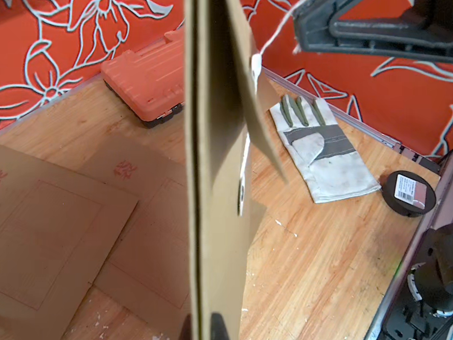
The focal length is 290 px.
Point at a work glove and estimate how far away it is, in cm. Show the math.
Pixel: (328, 162)
Opposite edges: (284, 95), (349, 197)
Span in the image = √((349 − 284)² + (197 − 95)²) = 121 px
True span ≈ 25.0 cm
Distance = focal length × true span ÷ span in the image = 290 × 25.0 ÷ 121 = 59.9 cm
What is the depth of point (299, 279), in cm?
44.0
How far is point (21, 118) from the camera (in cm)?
63.5
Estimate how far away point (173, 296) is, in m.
0.42
